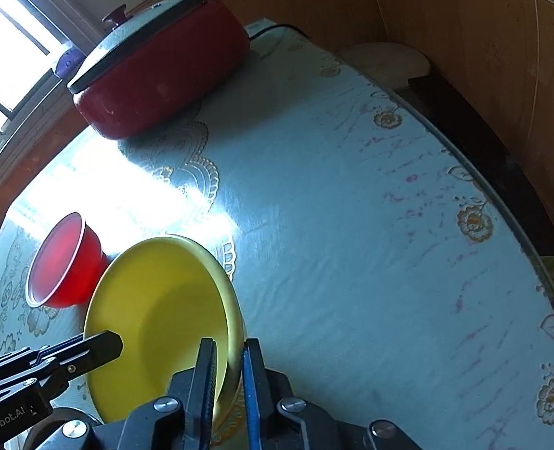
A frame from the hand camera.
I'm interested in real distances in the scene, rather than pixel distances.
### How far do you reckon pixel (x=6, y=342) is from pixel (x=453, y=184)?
~23.6 in

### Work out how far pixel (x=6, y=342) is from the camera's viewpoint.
~11.6 in

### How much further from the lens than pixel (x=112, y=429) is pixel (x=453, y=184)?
~5.1 in

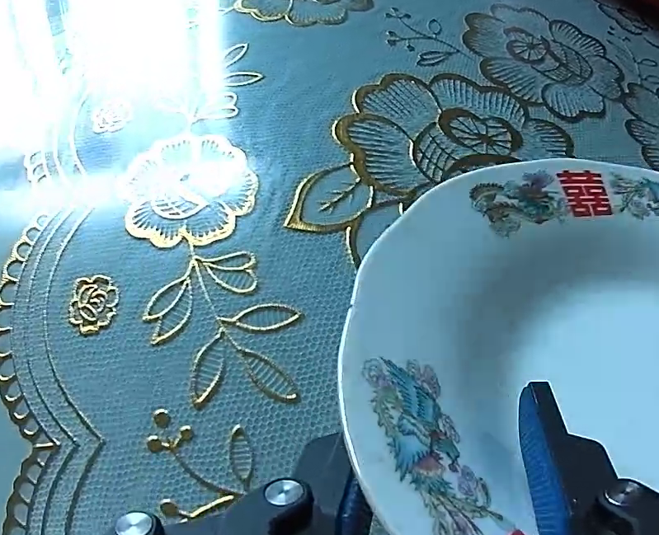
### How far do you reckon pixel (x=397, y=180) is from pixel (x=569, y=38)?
~7.3 in

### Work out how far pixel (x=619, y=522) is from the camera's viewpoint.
~2.5 in

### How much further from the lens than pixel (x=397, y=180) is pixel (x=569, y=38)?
~3.1 in

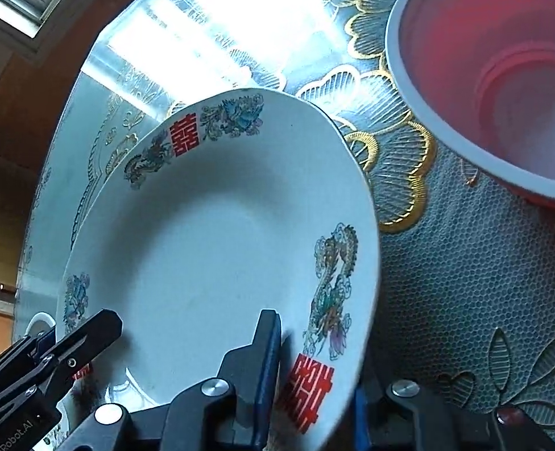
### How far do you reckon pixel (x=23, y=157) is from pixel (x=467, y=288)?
~99.6 in

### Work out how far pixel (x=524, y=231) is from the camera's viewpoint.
~4.1 in

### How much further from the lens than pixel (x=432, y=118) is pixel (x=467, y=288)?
~1.3 in

